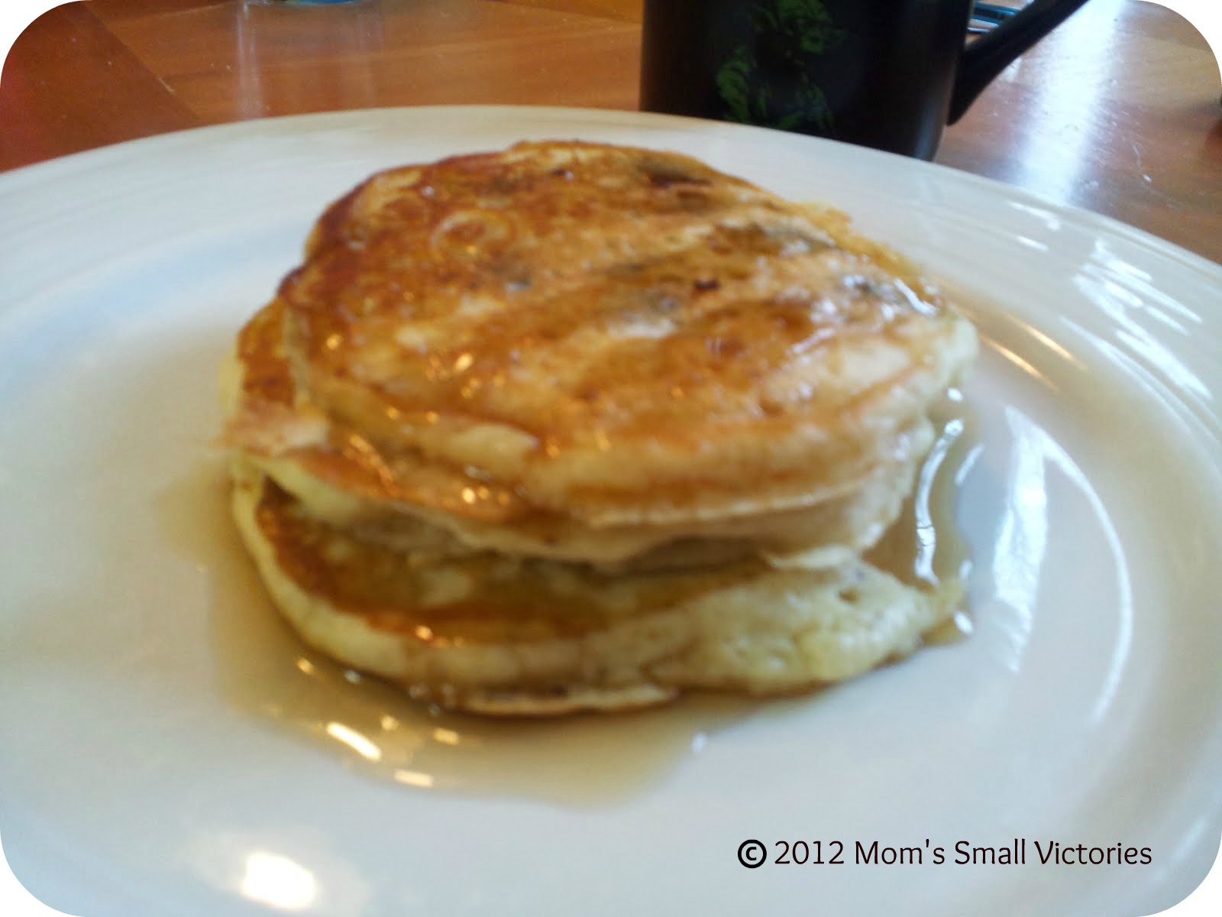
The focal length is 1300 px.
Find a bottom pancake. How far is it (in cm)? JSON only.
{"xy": [571, 617], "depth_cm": 19.2}
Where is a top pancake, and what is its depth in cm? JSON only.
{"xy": [611, 334], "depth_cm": 19.7}
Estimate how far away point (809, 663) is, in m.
0.194
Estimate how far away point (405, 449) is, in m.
0.186
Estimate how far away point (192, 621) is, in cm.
19.6
